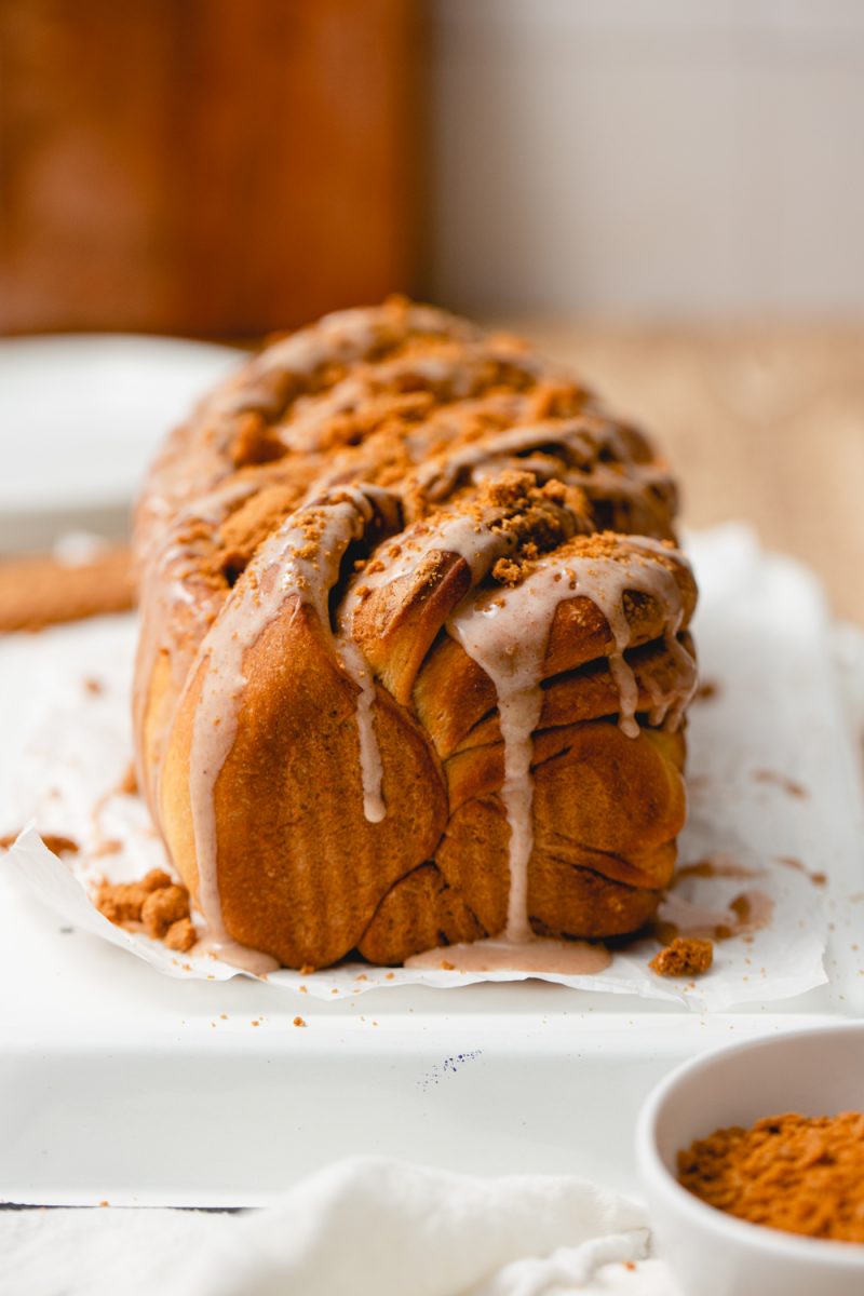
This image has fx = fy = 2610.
Question: Estimate depth: the spot at x=806, y=827. In centimeters, please. Digits only.
Answer: 61.6

Question: depth of the braided bread loaf
In centimeters, please. Digits only.
Answer: 53.5

Question: am i right that the spot at x=817, y=883 is further from camera than the spot at x=64, y=637
Answer: No.

Question: Report the depth value at the spot at x=769, y=943. In centimeters, please. Digits only.
Answer: 55.8

Question: how far away is the spot at x=64, y=637 from the braided bread loaf seen at x=409, y=647
In centimeters, please. Digits only.
Answer: 23.8

